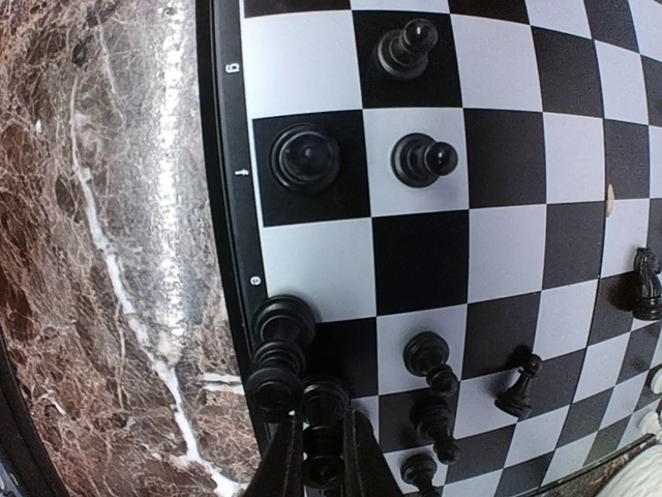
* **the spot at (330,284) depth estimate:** 4.2 in.
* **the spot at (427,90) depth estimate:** 3.7 in.
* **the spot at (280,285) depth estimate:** 4.2 in.
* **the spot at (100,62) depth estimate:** 4.0 in.
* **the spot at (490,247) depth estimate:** 4.2 in.
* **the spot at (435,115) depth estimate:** 3.8 in.
